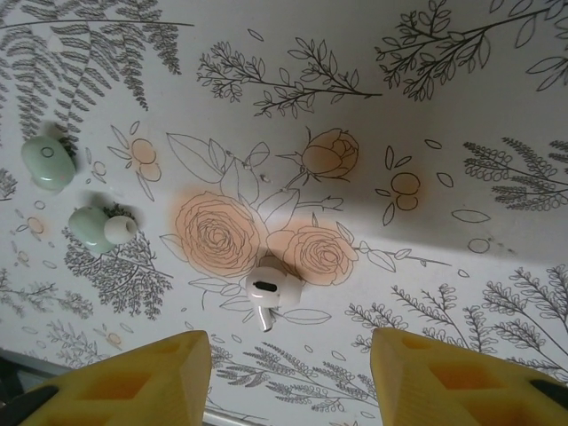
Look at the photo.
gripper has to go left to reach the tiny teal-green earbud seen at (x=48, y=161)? Yes.
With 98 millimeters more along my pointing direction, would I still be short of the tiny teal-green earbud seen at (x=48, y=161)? No.
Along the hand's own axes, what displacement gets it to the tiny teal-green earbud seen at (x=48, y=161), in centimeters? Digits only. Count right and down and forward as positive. (-9.5, -3.3, 6.2)
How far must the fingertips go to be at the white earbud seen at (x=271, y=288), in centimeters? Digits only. 3.7
